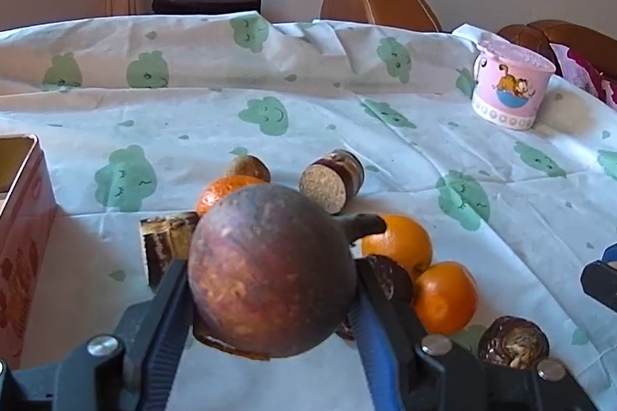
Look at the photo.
Q: Okay, the large brown-purple fruit near x=272, y=273 versus the dark wrinkled fruit near x=511, y=341: which one's closer to the camera?
A: the large brown-purple fruit
Q: Does a 0.02 meters opening suffice to grasp the large brown-purple fruit near x=272, y=273 across its width? Answer yes or no.
A: no
